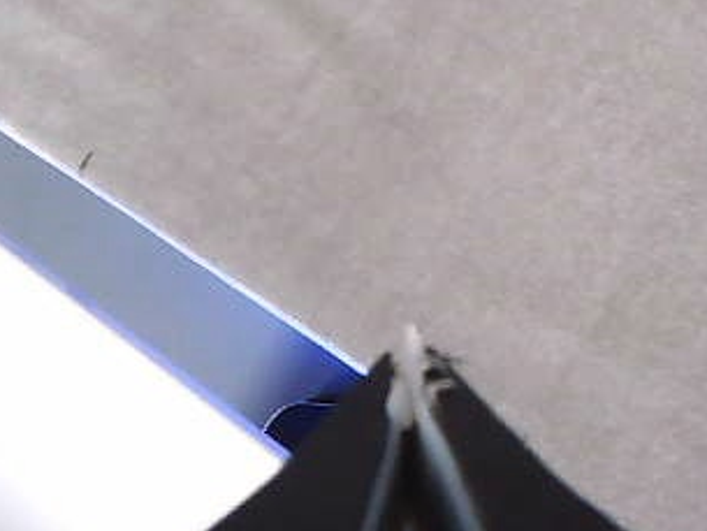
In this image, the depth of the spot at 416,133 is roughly 39.8 centimeters.
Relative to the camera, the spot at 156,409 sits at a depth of 42.0 centimeters.
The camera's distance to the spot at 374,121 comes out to 40.6 centimeters.
